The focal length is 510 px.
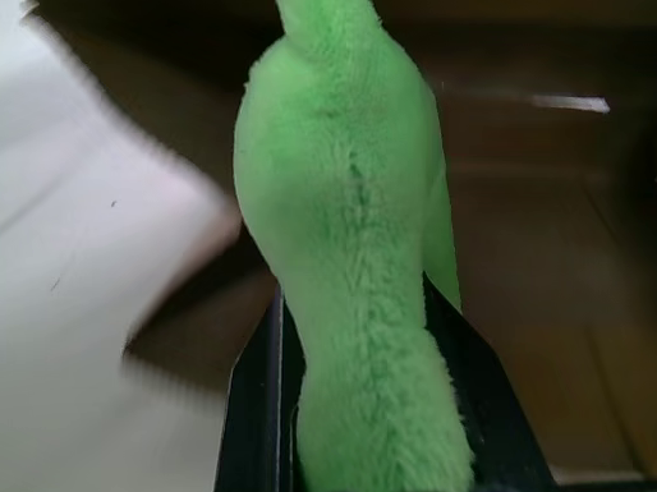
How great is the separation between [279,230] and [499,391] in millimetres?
36

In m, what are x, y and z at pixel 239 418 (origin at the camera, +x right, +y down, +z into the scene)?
(-0.011, 0.022, 0.064)

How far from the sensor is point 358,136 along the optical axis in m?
0.070

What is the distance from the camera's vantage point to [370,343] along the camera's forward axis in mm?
61

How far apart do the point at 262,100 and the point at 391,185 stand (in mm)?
25

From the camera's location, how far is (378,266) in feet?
0.212

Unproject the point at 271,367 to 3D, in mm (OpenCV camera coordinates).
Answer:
(-8, 17, 69)

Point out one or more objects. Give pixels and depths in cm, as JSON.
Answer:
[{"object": "green plush toy", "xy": [343, 248], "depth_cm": 6.5}]

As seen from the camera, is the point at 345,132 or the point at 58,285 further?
the point at 58,285

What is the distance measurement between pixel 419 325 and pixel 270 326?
23mm

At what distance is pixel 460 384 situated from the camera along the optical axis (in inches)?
2.58

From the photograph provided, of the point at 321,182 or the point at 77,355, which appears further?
the point at 77,355

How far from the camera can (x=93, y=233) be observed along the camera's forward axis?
0.225 meters

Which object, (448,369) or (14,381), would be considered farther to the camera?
(14,381)

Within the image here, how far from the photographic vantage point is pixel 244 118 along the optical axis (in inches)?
3.14

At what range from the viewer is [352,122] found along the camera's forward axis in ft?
0.232

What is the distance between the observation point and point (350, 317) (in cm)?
6.2
